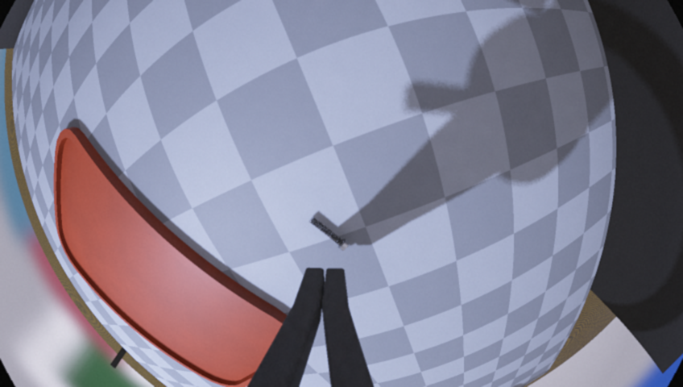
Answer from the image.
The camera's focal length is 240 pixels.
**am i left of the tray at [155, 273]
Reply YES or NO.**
NO.

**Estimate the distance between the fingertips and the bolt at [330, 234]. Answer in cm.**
My estimate: 2.3 cm.

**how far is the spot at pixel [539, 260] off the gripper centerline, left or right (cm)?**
Roughly 16.9 cm to the right.

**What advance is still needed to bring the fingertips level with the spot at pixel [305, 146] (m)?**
Roughly 0.023 m.

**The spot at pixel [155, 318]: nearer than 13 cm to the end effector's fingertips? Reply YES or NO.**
NO.

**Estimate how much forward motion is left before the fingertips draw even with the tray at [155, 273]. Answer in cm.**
Something like 1.7 cm.

